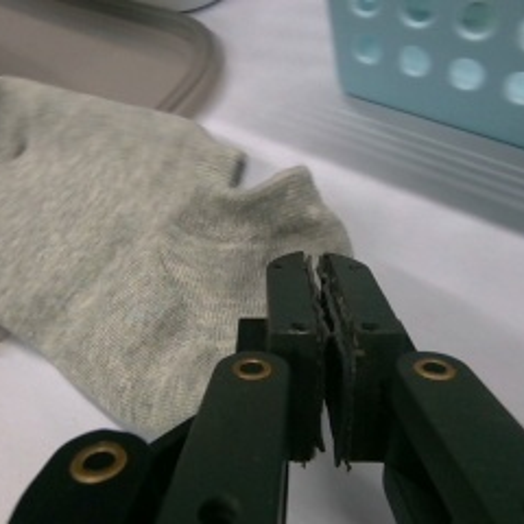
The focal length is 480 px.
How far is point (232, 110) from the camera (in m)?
0.17
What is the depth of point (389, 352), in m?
0.07
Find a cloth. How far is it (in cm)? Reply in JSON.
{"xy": [105, 271], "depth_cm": 12.8}
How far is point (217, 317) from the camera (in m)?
0.11
